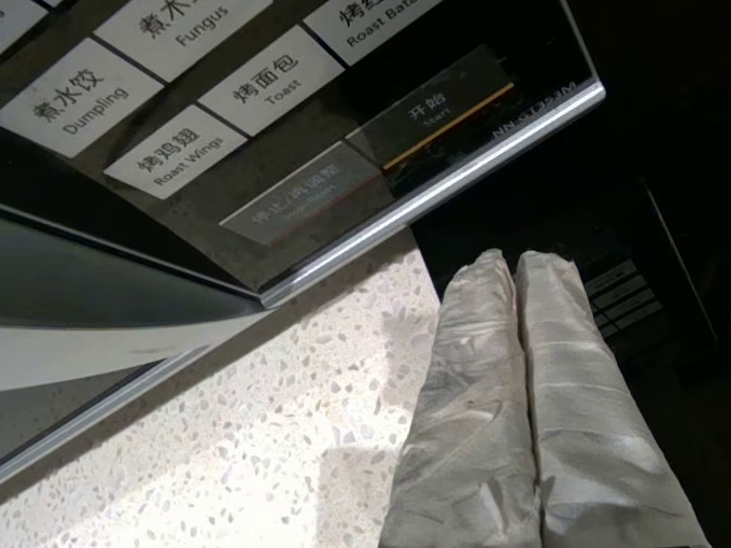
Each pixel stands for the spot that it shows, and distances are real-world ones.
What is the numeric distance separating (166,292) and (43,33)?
0.225 ft

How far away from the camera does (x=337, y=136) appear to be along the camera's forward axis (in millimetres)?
147

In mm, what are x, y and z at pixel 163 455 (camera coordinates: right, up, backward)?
(-69, -63, -246)

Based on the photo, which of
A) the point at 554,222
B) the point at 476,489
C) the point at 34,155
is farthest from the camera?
the point at 554,222

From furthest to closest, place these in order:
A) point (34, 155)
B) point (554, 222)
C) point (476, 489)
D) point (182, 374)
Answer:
point (182, 374) > point (554, 222) > point (34, 155) > point (476, 489)

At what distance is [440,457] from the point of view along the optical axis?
0.087m

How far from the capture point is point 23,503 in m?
0.276

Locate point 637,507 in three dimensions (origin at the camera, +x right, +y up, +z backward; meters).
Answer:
(0.032, -0.027, -0.077)

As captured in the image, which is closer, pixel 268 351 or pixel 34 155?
pixel 34 155

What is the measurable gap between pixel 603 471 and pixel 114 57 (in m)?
0.094

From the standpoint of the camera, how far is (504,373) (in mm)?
99

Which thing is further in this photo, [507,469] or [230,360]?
[230,360]

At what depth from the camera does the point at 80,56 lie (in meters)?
0.113

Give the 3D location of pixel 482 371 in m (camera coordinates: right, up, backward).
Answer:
(0.017, -0.014, -0.100)

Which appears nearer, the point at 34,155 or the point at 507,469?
the point at 507,469

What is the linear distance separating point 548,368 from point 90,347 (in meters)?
0.100

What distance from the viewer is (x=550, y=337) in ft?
0.341

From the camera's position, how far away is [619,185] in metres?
0.182

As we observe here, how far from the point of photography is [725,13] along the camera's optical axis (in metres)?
0.182

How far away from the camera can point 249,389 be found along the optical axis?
0.233 m

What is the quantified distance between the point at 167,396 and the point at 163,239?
4.29 inches

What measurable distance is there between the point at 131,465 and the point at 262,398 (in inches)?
2.36
